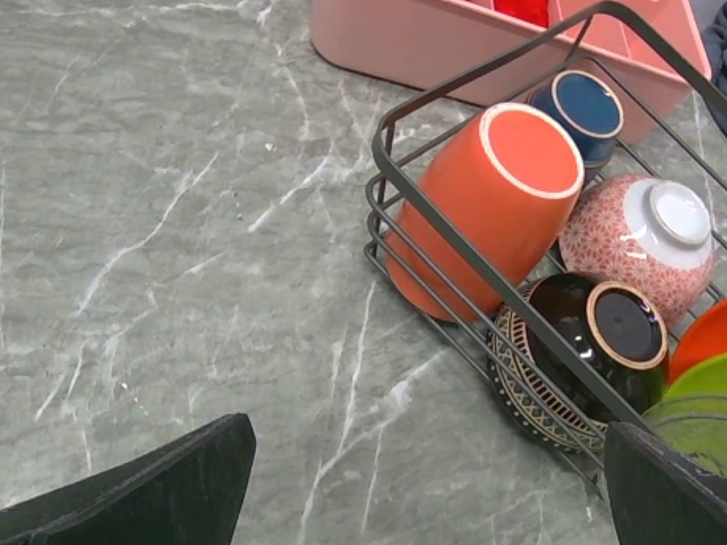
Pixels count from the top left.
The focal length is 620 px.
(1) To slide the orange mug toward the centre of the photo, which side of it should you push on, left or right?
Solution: right
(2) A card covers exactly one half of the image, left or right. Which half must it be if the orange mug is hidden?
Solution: right
